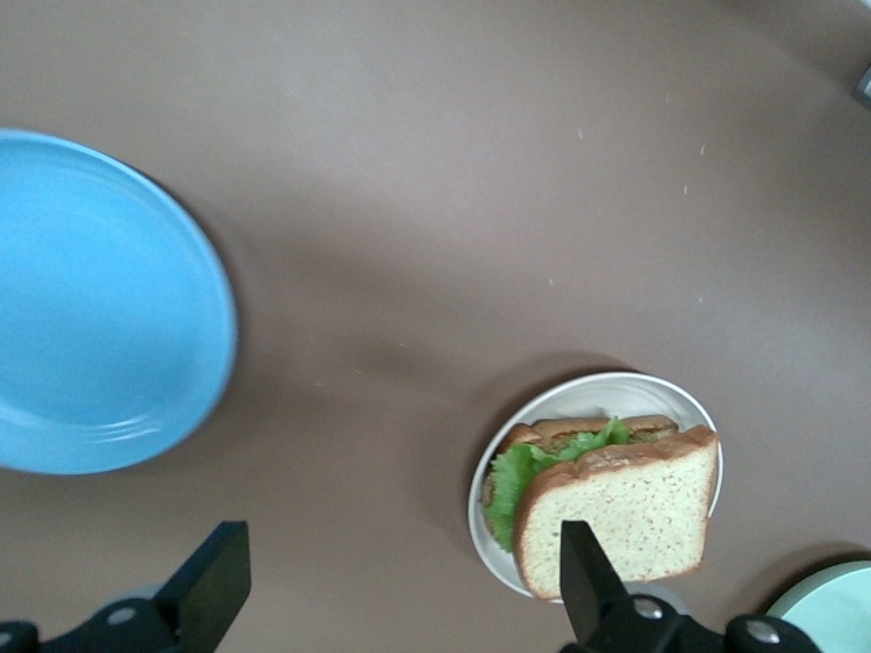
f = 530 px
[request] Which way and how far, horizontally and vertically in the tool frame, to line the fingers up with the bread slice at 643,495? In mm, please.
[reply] right 146 millimeters and down 64 millimeters
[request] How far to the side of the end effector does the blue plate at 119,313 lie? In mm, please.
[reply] left 186 millimeters
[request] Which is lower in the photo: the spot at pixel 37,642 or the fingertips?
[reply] the spot at pixel 37,642
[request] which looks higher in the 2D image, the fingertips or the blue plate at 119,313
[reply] the blue plate at 119,313
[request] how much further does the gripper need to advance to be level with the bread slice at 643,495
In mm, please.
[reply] about 184 millimeters
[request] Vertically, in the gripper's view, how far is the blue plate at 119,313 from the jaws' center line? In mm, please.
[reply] up 60 millimeters
